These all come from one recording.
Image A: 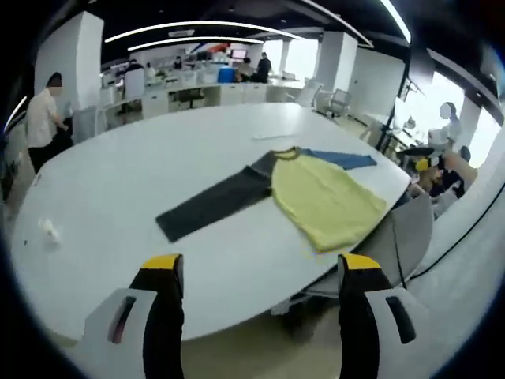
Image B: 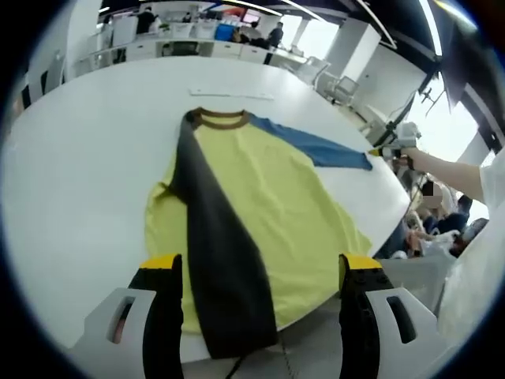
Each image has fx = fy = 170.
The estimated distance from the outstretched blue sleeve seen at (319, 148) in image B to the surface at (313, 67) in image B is 229.9 cm.
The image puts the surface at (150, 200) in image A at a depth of 39.3 cm.
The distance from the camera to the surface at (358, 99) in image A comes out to 412.9 cm.
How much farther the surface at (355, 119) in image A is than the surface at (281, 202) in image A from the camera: 413.4 cm.
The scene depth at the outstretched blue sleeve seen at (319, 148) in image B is 43.4 cm.
